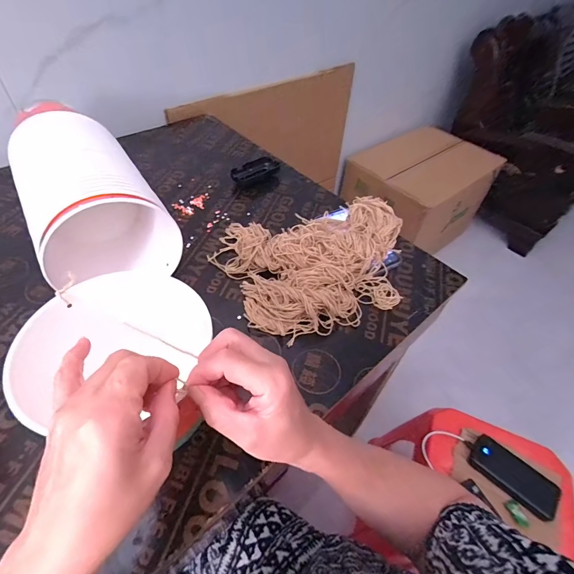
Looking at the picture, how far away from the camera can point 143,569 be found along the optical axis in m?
0.293

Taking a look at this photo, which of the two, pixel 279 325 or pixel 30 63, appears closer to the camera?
pixel 279 325

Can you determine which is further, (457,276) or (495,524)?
(457,276)

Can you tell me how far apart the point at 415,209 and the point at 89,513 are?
1464 millimetres

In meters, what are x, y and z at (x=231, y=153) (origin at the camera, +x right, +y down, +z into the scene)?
(-0.133, -0.320, 0.789)

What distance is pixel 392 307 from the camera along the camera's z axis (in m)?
0.502

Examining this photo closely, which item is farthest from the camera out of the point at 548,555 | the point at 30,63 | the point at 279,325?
the point at 30,63

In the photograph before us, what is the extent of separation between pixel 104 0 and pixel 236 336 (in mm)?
857

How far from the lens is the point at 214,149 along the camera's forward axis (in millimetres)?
794

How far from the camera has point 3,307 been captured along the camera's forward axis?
1.529ft

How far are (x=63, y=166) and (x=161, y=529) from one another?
1.542 feet

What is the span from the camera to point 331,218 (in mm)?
631

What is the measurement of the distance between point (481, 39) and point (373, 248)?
6.401ft

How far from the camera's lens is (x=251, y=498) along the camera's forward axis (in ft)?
1.605

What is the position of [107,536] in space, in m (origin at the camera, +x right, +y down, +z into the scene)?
(-0.096, 0.134, 0.176)

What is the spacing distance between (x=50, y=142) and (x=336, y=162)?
4.465 feet

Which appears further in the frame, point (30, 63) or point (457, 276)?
point (30, 63)

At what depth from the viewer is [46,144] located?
0.484 m

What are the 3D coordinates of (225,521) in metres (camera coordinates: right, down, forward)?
(-0.087, 0.331, 0.464)

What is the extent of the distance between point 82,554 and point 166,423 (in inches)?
2.86

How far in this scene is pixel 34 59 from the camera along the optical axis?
2.183ft

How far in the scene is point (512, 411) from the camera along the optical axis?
1686 mm

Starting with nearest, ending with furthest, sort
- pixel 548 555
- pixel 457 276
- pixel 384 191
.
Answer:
pixel 548 555
pixel 457 276
pixel 384 191
